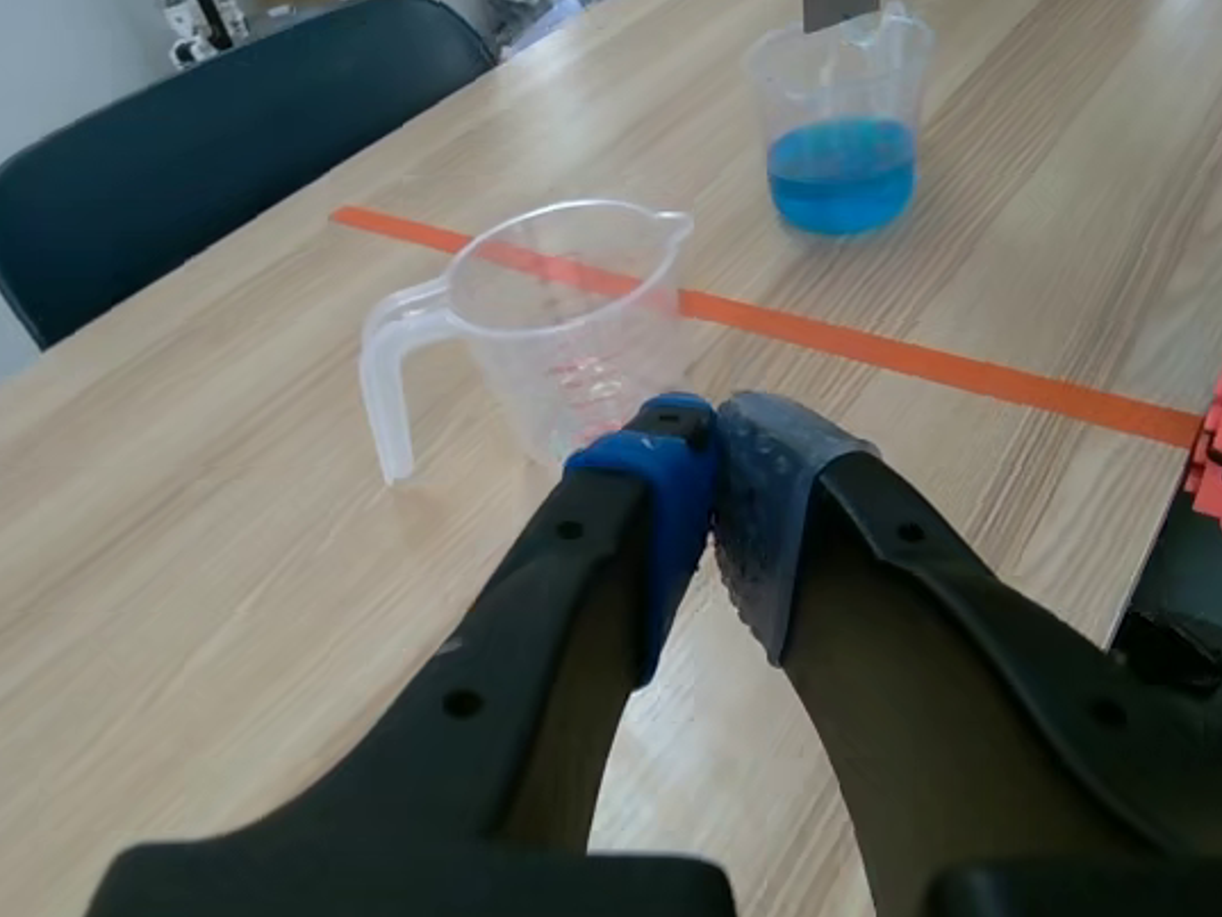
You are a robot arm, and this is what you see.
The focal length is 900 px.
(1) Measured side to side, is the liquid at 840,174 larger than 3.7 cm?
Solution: Yes
